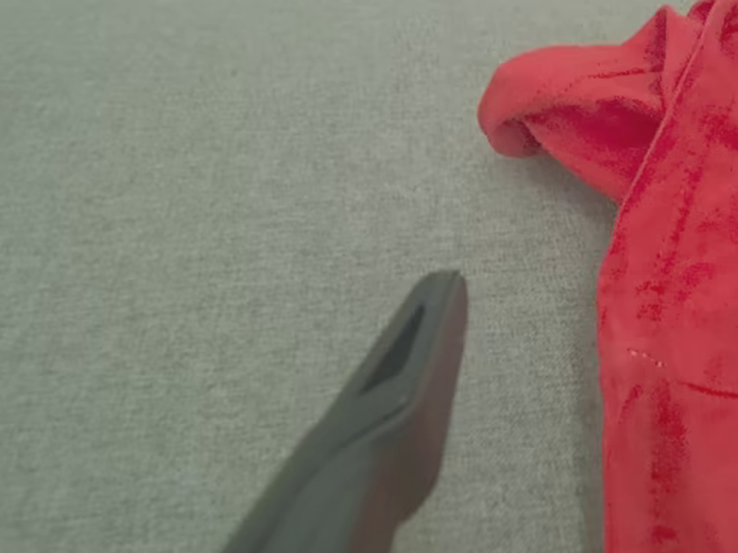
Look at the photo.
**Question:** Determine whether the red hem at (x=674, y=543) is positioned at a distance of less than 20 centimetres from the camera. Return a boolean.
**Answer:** true

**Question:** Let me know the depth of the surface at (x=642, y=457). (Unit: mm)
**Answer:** about 132 millimetres

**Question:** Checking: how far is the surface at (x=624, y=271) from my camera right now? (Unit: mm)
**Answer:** about 154 millimetres

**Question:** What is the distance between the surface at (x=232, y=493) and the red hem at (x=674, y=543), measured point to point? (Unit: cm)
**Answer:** about 8.9 centimetres

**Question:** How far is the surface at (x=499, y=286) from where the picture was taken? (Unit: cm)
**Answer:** about 18.8 centimetres

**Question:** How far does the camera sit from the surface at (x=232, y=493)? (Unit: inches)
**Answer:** about 6.4 inches

